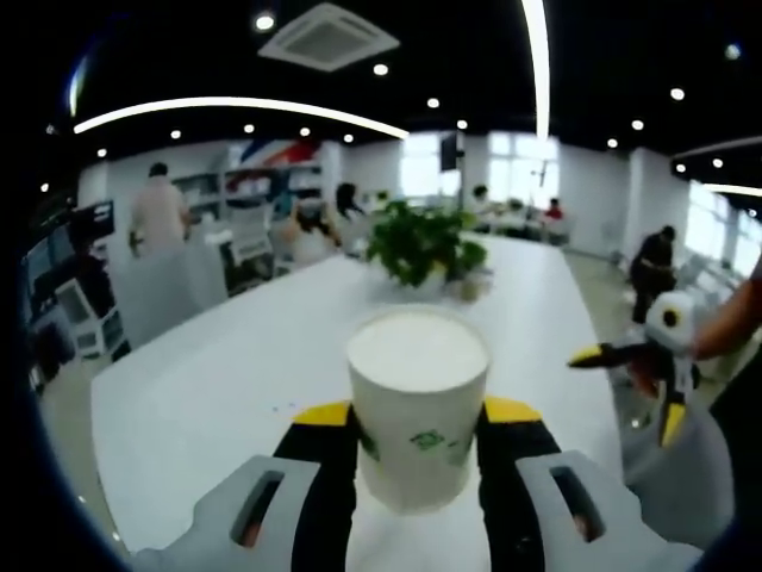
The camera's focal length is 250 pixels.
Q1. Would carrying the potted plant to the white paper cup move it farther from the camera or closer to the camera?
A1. closer

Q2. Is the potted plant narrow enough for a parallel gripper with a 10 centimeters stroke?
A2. no

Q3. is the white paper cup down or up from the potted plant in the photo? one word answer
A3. down

